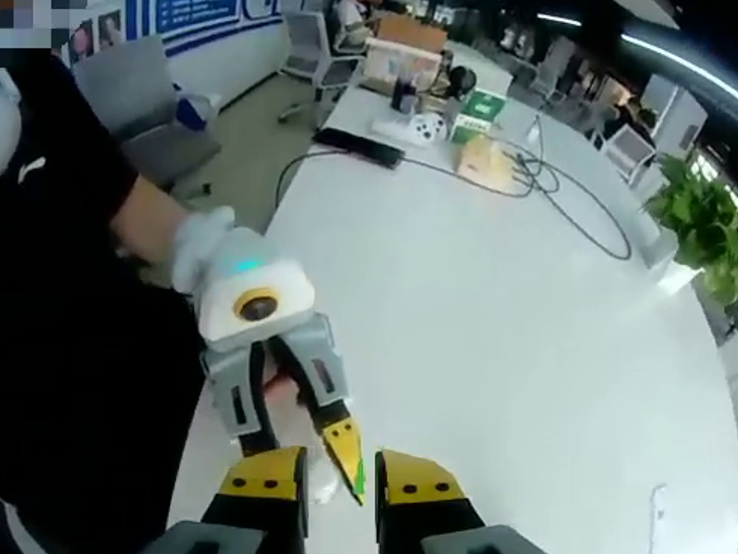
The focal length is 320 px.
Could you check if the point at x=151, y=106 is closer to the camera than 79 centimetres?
No.

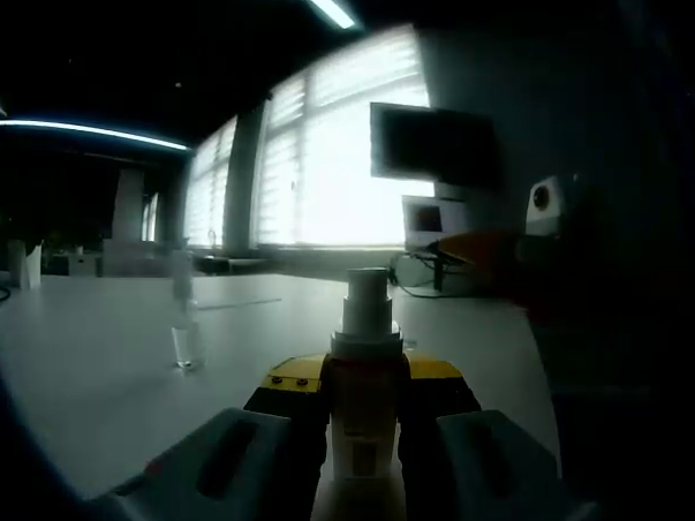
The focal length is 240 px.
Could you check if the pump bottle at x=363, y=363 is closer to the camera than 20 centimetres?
Yes.

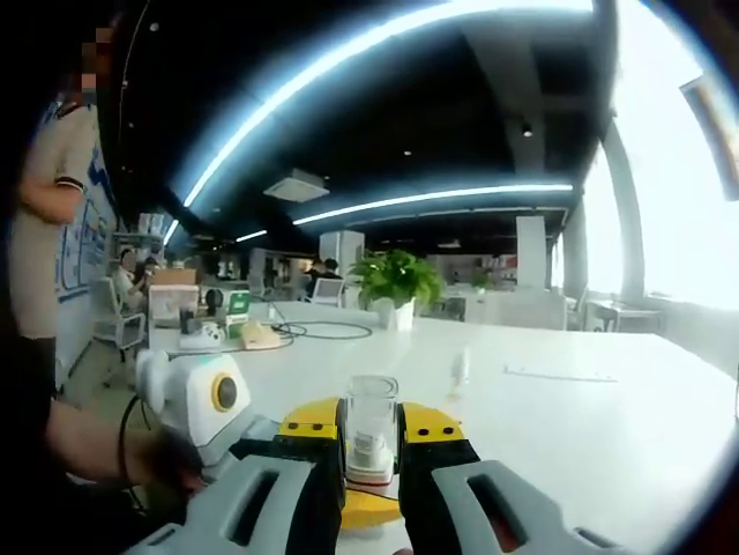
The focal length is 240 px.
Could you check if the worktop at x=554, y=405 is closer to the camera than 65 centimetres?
Yes.

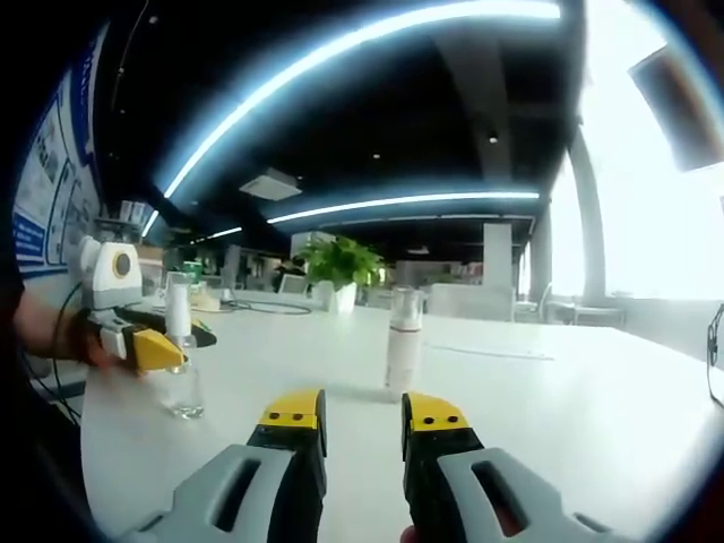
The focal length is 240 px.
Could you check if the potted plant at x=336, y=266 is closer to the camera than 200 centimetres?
Yes.

